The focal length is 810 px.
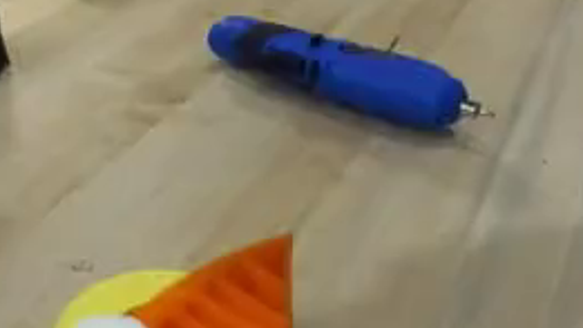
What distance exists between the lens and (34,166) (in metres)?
0.52

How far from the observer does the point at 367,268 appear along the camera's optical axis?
44.6 cm

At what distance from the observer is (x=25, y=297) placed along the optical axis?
41.2 cm

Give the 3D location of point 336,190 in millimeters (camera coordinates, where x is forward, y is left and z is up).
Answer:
(509, -28, -17)

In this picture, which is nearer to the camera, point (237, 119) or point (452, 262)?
point (452, 262)

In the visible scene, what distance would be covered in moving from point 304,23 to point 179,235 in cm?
32.2

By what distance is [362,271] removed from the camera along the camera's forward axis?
443 mm

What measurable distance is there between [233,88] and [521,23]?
29.4 cm

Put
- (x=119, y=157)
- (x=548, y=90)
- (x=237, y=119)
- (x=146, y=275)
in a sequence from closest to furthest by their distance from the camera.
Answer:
1. (x=146, y=275)
2. (x=119, y=157)
3. (x=237, y=119)
4. (x=548, y=90)

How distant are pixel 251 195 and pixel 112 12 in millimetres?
307

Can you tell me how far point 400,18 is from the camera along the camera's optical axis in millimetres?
749

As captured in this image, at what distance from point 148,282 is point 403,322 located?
130mm

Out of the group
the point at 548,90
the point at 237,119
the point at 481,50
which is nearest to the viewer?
the point at 237,119

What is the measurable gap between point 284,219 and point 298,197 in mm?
24

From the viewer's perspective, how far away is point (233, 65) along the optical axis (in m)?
0.65

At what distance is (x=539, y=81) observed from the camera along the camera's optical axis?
0.65 m

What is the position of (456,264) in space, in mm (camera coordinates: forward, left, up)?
(451, -92, -56)

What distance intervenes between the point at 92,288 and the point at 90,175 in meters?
0.13

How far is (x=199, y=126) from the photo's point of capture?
0.57 meters

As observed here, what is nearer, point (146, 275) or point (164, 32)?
point (146, 275)

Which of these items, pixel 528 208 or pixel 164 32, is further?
pixel 164 32

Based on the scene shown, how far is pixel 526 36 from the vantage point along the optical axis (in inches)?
28.64

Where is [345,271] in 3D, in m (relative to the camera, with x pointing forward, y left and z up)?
(0.443, -0.029, -0.059)
